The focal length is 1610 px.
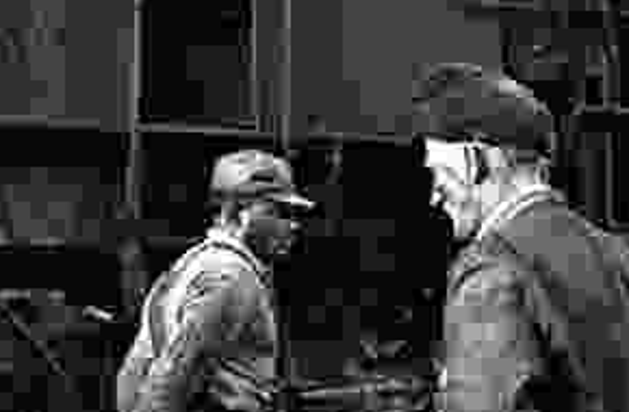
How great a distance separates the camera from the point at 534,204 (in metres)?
2.81

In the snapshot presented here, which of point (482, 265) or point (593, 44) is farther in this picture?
point (593, 44)

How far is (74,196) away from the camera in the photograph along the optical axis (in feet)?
19.5

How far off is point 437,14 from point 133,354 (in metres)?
2.77

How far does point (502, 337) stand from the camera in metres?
2.62

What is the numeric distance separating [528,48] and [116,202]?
207 cm

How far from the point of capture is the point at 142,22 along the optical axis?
6661mm

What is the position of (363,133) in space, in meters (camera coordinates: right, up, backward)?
(0.20, 0.30, -6.57)

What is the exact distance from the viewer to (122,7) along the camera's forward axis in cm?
597

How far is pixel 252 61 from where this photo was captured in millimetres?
6204

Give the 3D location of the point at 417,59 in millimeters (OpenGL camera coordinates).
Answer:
(431, 612, -6720)

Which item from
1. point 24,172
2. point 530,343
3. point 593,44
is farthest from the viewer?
point 593,44

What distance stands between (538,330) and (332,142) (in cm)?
388

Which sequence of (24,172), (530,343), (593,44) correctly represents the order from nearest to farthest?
(530,343) < (24,172) < (593,44)

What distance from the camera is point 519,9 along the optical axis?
276 inches

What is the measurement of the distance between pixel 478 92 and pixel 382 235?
3821 mm

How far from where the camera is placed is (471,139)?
2877mm

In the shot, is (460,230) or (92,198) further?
(92,198)

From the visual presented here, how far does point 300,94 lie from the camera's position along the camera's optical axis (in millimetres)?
6438

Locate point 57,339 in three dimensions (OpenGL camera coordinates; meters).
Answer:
(-0.90, -0.47, -5.68)

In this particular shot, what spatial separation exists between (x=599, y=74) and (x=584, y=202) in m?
0.60

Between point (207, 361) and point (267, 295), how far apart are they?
302 mm

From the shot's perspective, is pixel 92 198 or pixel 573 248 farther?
pixel 92 198
